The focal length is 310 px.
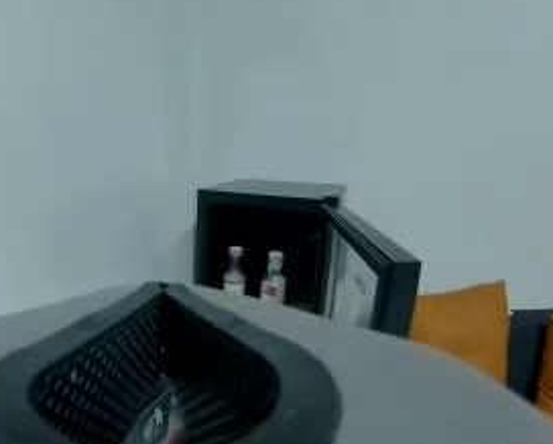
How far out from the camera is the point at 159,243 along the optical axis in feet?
4.110

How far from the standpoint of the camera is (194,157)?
1.143 m

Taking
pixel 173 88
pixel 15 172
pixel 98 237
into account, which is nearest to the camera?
pixel 15 172

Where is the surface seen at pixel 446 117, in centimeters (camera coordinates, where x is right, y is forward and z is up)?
(55.1, 94.5, 29.6)

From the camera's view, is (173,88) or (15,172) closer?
(15,172)

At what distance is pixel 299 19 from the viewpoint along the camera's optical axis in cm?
96.8

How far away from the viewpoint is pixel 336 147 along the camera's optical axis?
1.056 metres

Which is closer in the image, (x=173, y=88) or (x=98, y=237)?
(x=98, y=237)

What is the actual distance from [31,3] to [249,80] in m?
0.793

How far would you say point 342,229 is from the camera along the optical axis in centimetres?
57.6

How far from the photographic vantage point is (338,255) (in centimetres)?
71.1

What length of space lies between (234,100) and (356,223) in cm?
76.1

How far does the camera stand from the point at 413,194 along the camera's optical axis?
1027 mm

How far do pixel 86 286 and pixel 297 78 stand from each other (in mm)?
1023

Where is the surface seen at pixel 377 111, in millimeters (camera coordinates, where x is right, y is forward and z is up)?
(343, 994, 343)

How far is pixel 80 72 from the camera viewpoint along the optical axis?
719mm

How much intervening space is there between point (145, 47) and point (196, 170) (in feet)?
1.759

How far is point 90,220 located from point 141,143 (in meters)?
0.365

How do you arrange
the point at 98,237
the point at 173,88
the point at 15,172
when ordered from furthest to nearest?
the point at 173,88, the point at 98,237, the point at 15,172

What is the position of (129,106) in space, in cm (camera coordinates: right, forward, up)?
(-51.7, 95.4, 40.5)

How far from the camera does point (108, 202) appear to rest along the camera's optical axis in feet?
3.085

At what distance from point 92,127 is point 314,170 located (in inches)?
30.20
